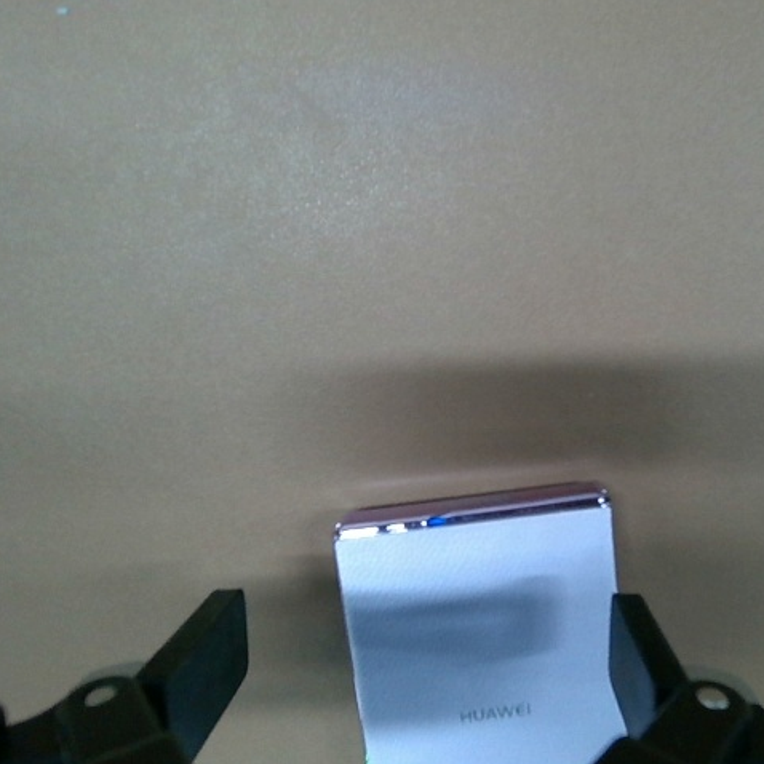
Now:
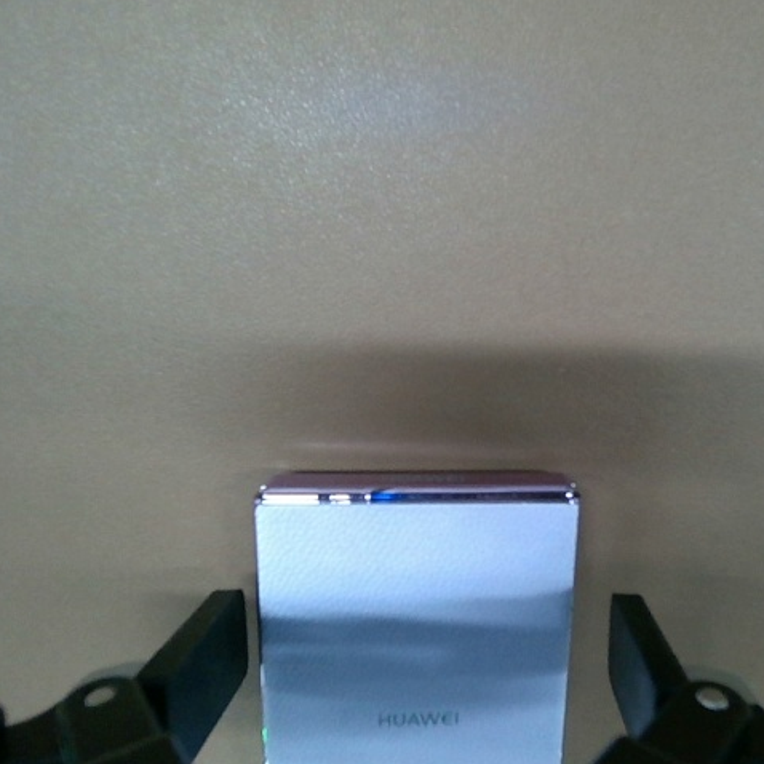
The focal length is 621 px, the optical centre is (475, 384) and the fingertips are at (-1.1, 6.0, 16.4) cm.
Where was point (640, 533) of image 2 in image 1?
[670, 527]
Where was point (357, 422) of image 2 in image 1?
[407, 450]
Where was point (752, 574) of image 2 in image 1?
out of view
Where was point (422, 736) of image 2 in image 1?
[501, 727]
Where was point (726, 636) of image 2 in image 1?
[756, 618]
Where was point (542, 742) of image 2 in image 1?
[607, 723]
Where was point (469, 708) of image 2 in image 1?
[538, 699]
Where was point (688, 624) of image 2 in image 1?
[723, 606]
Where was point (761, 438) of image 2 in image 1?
out of view
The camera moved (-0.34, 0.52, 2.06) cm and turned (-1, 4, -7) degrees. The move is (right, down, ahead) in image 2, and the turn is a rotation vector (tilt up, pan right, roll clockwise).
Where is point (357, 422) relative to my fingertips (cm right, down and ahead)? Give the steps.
Match in image 1: (407, 450)
Lens distortion: small
Without the rotation = (407, 450) rotated by (1, -4, 7) degrees = (356, 428)
Shift in y = 428 - 422 = 6 px, too small to triangulate
Depth by eye ≈ 15.0 cm
Right of the camera = (x - centre x) × depth / focal length = (357 - 475) × 15.0 / 621 = -2.9 cm
Down from the camera = (y - centre y) × depth / focal length = (422 - 384) × 15.0 / 621 = 0.9 cm
Offset = (right, down, depth) - fingertips = (-2.9, 0.9, 15.0) - (-1.1, 6.0, 16.4) = (-1.8, -5.1, -1.4) cm
Between the fingers? no
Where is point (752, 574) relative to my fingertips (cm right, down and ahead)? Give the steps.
Match in image 1: out of view, so can't triangulate
Depth by eye ≈ 16.4 cm
Right of the camera = (x - centre x) × depth / focal length = (752 - 475) × 16.4 / 621 = 7.3 cm
Down from the camera = (y - centre y) × depth / focal length = (574 - 384) × 16.4 / 621 = 5.0 cm
Offset = (right, down, depth) - fingertips = (7.3, 5.0, 16.4) - (-1.1, 6.0, 16.4) = (8.4, -1.0, 0.0) cm
Between the fingers? no
